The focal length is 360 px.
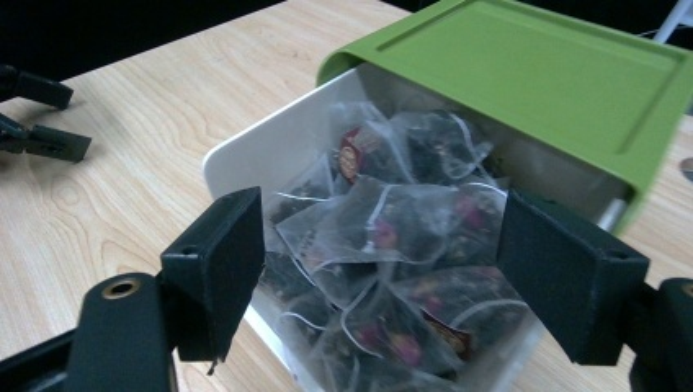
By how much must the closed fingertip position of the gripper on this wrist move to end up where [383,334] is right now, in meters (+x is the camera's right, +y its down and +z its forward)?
(0.005, 0.045, 0.021)

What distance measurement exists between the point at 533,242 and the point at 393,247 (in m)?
0.055

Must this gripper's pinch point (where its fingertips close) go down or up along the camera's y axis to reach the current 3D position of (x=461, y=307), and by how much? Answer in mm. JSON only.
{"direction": "down", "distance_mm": 33}

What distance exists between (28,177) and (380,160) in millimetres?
309

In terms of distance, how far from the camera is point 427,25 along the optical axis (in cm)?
20.2

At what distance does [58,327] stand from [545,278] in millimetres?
263

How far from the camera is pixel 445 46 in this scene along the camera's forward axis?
187 millimetres

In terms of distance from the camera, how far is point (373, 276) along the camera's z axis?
0.447 ft

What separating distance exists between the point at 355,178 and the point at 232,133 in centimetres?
20.6

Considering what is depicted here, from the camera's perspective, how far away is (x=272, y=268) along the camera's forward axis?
18.5 centimetres

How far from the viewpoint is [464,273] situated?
131 millimetres

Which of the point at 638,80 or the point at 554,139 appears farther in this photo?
the point at 638,80

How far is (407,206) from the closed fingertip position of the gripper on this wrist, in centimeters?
3.9

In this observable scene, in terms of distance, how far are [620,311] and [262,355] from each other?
0.185m

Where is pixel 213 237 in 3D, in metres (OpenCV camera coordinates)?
(-0.027, 0.008, 0.071)

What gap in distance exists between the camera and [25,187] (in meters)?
0.288

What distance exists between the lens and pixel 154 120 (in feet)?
1.148

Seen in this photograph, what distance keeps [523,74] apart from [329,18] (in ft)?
1.324

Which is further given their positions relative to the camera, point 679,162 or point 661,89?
point 679,162

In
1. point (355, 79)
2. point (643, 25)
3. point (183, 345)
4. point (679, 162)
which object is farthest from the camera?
point (643, 25)

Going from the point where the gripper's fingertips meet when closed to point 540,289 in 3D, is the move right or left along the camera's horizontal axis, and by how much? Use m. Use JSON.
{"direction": "right", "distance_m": 0.036}

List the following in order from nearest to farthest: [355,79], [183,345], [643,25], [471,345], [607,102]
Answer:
[183,345]
[471,345]
[607,102]
[355,79]
[643,25]

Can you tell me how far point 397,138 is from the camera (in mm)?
169

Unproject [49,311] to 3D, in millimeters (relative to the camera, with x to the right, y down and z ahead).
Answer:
(-184, 72, 219)

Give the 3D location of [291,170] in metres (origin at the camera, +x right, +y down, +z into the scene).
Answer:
(-0.028, -0.013, 0.184)

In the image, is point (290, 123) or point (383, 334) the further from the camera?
point (290, 123)

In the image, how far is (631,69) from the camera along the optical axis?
175 millimetres
